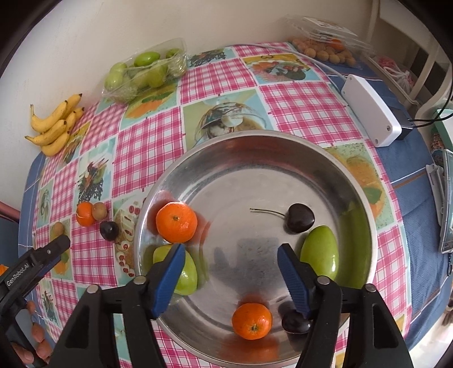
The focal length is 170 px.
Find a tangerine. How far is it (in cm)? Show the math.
Position in the image: (177, 221)
Edges: (155, 222), (197, 222)
Span in pixels = 197 - 155 = 42 px
Actual span ≈ 4.0 cm
Distance = focal length · actual span / span in pixels = 170 · 4.0 / 42 = 16.2 cm
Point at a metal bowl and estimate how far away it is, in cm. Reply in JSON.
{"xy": [233, 173], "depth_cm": 18.8}
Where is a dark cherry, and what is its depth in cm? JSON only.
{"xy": [109, 230], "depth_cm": 17.9}
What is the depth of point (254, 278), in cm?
15.8
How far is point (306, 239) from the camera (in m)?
0.144
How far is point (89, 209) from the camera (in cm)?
19.0
